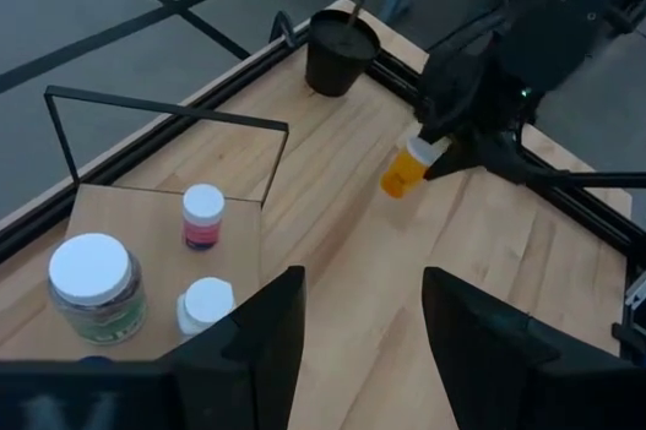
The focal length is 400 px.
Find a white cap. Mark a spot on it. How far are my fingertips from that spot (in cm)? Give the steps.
Where the fingertips would meet: at (369, 288), depth ≈ 11.0 cm
White cap: at (91, 260), depth ≈ 28.1 cm
Ahead = object depth − fingertip depth = 28.1 − 11.0 = 17.1 cm
Right of the fingertips ≈ -18.2 cm
Down from the fingertips ≈ 1.1 cm
Total distance = √(ahead² + right² + down²) = √(17.1² + (-18.2)² + 1.1²) = 25.0 cm
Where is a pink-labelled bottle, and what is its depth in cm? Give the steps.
Location: (202, 201)
Opposite edges: (184, 216), (222, 216)
Size in the image = 222 − 184 = 38 px
Physical size ≈ 3.5 cm
Depth = focal length × physical size ÷ size in the image = 400 × 3.5 ÷ 38 = 36.8 cm
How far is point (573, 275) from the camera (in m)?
0.67
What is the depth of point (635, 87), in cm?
315.1
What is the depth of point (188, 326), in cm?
32.3
